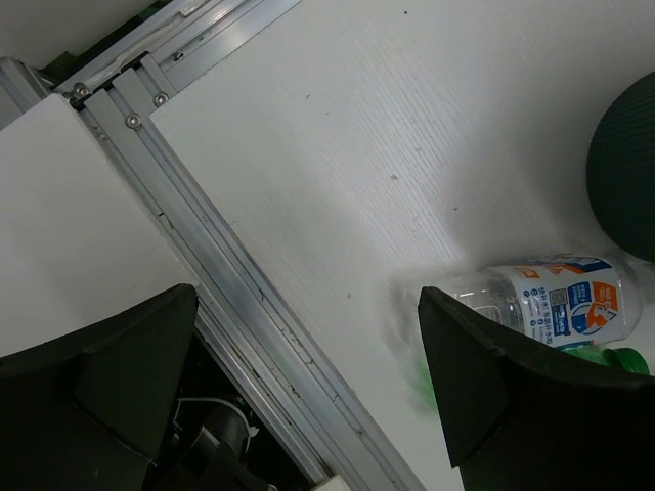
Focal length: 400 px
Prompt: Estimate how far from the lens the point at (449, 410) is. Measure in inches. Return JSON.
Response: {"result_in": 4.5}

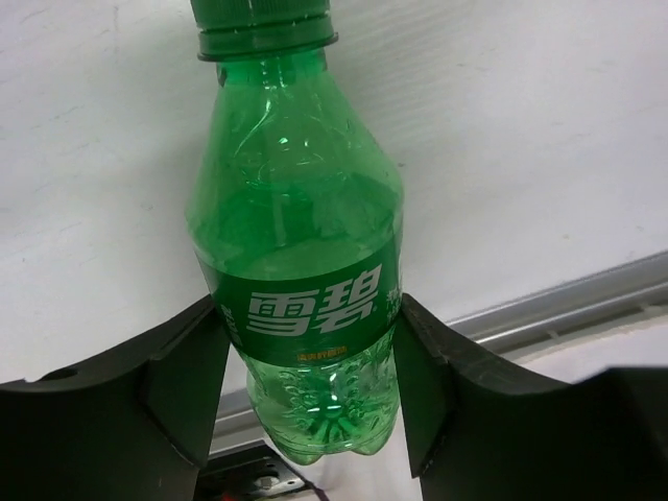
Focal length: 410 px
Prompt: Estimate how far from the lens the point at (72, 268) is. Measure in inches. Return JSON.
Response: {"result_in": 7.0}

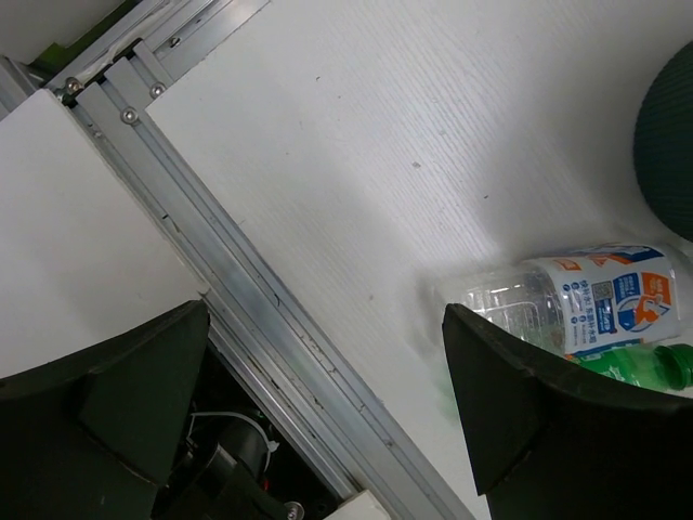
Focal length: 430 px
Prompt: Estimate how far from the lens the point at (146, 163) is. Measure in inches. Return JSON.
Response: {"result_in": 12.8}

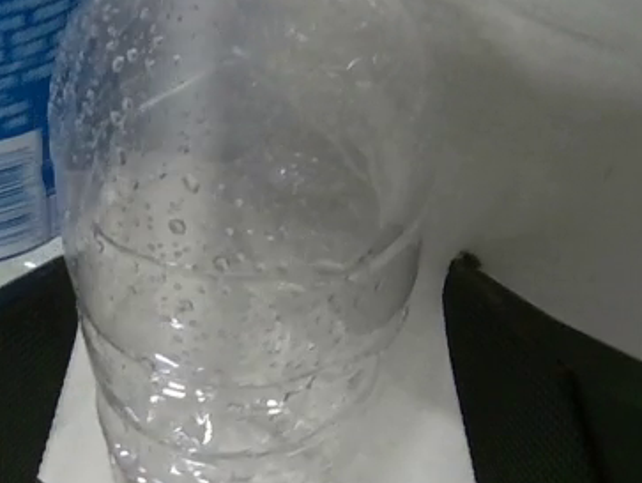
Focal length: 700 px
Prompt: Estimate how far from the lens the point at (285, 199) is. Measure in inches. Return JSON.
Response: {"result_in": 4.2}

